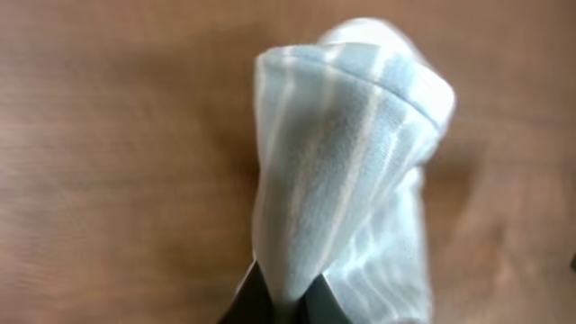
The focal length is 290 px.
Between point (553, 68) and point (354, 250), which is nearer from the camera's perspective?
point (354, 250)

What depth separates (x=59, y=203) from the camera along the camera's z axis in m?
0.112

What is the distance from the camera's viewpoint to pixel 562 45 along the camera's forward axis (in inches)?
11.80

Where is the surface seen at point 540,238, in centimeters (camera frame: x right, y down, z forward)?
(26.1, 7.8, 30.0)

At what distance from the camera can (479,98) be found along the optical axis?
0.777 feet

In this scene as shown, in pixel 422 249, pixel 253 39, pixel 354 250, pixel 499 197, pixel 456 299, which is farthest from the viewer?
pixel 499 197

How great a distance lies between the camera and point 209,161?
13.8 cm

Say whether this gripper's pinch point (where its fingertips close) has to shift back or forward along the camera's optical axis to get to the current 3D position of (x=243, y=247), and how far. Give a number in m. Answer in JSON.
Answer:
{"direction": "forward", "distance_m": 0.053}

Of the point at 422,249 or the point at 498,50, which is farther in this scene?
the point at 498,50

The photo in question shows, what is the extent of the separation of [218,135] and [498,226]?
0.859 ft

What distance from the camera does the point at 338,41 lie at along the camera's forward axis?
166 mm

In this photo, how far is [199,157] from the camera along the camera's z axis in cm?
13.6

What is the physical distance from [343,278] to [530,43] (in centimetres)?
28.1

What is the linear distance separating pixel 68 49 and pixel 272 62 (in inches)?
3.31

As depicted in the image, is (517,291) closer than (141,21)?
No

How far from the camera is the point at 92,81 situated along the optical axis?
11.5cm

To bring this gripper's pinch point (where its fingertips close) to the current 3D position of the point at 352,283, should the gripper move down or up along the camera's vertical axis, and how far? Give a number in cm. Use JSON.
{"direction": "down", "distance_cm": 4.1}

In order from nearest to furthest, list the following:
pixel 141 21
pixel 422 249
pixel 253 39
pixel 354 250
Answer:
pixel 141 21
pixel 253 39
pixel 354 250
pixel 422 249

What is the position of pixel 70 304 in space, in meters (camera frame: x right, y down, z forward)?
(-0.087, 0.057, 0.115)

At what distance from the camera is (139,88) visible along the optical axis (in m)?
0.123

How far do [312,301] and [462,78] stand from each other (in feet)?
0.749

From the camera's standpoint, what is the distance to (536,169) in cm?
28.8

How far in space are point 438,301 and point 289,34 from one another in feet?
0.728

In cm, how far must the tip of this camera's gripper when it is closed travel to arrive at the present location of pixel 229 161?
6.5

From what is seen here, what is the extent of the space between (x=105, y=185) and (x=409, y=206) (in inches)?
7.13

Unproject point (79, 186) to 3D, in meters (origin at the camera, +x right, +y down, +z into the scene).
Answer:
(-0.083, 0.009, 0.115)

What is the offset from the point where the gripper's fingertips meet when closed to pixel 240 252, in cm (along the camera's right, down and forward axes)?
(-2.3, 1.2, 5.2)
